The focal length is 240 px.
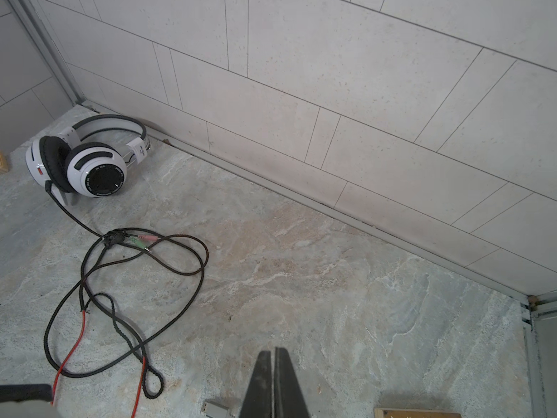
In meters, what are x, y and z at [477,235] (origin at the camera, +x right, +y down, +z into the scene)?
(0.381, 0.049, 0.469)

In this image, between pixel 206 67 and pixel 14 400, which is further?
pixel 206 67

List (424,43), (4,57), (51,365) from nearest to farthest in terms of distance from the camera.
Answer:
(424,43) < (51,365) < (4,57)

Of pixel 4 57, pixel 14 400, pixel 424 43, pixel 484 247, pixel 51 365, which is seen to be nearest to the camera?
pixel 14 400

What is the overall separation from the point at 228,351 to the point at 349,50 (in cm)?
45.6

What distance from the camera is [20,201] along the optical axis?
1.543 feet

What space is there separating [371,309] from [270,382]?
17.04 inches

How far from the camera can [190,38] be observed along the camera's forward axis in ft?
1.405

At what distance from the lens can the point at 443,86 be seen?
1.088 ft

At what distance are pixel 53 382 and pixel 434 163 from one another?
0.666 metres

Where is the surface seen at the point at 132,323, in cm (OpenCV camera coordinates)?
(-24.1, 17.7, 38.2)

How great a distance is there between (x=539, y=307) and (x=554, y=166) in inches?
13.03

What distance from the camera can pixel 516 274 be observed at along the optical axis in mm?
493

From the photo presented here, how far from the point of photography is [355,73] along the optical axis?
0.363 metres

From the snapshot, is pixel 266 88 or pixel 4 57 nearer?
pixel 266 88

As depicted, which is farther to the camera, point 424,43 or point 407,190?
point 407,190

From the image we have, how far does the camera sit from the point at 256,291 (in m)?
0.435

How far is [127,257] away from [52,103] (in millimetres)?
494

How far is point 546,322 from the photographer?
479 mm

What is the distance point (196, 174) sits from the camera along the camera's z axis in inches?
21.92

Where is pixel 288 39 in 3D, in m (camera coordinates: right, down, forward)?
(0.014, -0.229, 0.368)

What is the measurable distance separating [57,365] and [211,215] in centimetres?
32.4

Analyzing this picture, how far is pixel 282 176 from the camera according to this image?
578 millimetres
